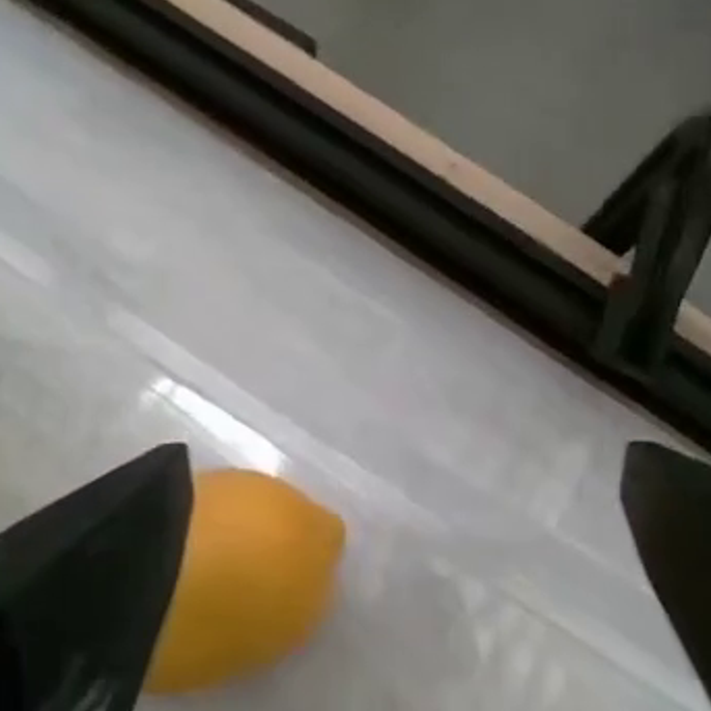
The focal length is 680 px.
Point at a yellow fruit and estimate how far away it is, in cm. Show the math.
Position in the image: (229, 575)
Endpoints: (230, 677), (277, 477)
Apparent size = √((277 - 230)² + (677 - 477)²) = 205 px
Physical size ≈ 5.3 cm
Distance = focal length × physical size / apparent size = 680 × 5.3 / 205 = 17.6 cm
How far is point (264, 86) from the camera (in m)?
0.247
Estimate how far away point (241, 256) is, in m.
0.234
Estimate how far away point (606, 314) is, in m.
0.217
